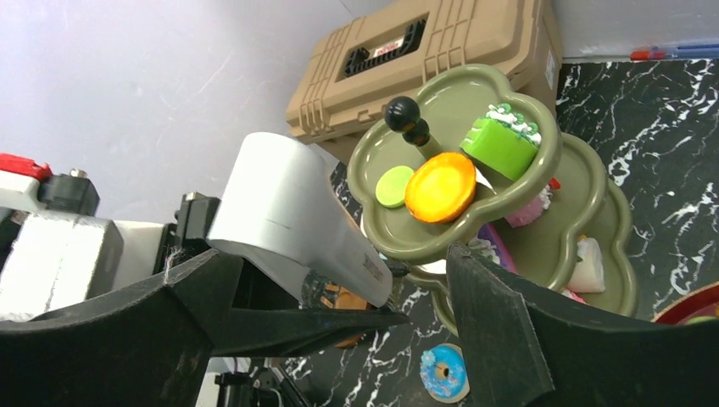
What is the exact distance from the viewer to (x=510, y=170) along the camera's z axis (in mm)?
268

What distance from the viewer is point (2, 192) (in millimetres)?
123

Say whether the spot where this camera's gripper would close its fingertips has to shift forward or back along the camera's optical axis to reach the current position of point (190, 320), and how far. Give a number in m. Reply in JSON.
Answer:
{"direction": "back", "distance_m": 0.045}

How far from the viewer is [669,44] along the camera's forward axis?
504 mm

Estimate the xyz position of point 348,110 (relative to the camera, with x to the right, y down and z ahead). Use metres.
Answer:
(-0.018, -0.156, 0.595)

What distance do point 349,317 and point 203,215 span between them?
0.090 metres

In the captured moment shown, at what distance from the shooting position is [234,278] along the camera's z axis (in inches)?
5.55

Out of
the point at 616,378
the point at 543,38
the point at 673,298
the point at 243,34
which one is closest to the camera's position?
the point at 616,378

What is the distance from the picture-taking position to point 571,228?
0.337 metres

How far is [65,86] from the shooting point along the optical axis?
1.954 ft

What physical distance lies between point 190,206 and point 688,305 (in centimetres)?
44.7

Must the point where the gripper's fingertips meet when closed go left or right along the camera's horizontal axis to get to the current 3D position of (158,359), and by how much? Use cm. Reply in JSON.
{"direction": "left", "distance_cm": 4.1}

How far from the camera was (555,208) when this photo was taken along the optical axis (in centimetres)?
36.4

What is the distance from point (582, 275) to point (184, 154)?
0.704m

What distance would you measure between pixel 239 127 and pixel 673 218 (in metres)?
0.737

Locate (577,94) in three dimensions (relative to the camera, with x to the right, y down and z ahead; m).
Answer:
(0.336, -0.174, 0.562)

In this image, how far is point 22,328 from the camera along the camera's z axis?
0.055 m

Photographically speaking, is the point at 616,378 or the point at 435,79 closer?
the point at 616,378

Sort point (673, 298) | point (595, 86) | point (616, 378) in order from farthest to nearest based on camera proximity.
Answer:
point (595, 86) > point (673, 298) > point (616, 378)

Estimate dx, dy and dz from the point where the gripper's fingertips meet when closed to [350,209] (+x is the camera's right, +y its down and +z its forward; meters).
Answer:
(-0.012, -0.014, 0.629)

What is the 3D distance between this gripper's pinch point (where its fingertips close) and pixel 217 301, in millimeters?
50

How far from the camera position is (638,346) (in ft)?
0.157

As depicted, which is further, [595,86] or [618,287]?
[595,86]

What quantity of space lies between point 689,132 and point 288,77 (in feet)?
2.299

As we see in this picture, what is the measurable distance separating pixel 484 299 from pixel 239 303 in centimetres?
13.8

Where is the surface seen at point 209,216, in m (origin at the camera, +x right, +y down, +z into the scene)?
(-0.071, 0.004, 0.174)

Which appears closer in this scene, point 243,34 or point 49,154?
point 49,154
